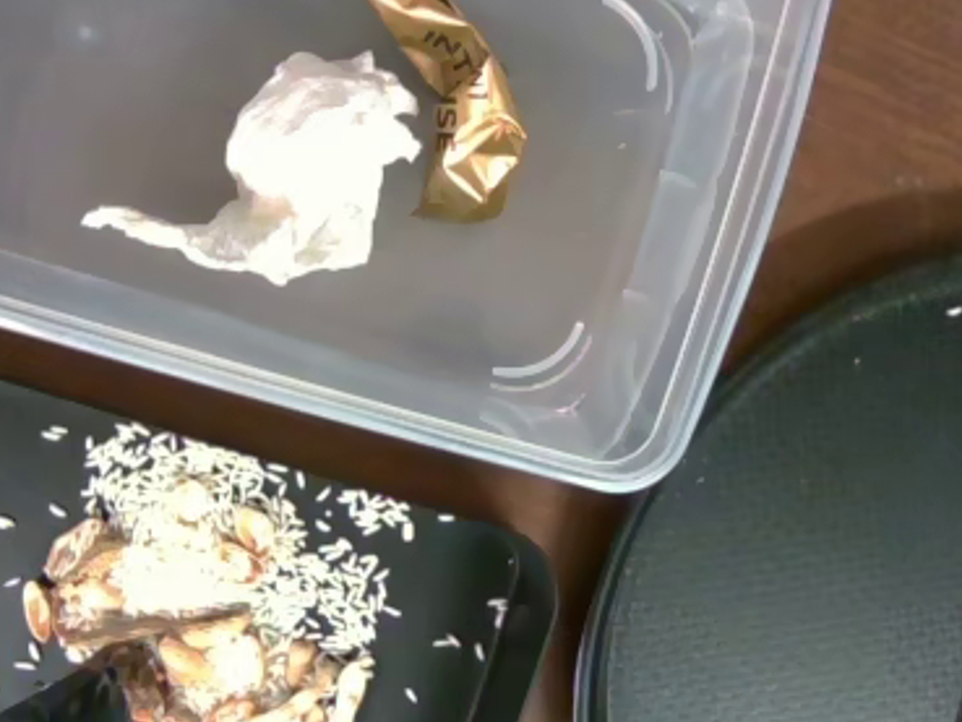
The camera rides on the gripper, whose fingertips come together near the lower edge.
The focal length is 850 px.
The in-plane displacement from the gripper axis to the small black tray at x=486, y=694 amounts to 2.6 centimeters to the left and 17.8 centimeters down.
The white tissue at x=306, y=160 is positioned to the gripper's left.
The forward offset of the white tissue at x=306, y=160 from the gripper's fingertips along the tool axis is 19.8 centimeters.
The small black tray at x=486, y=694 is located 25.5 centimeters from the end effector's fingertips.
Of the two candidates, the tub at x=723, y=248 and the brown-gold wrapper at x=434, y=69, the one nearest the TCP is the tub.
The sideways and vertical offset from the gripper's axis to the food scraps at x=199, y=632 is 13.1 centimeters to the left and 14.0 centimeters down.
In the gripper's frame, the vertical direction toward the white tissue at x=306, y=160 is up.
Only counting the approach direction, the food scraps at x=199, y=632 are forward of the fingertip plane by 17.4 centimeters.
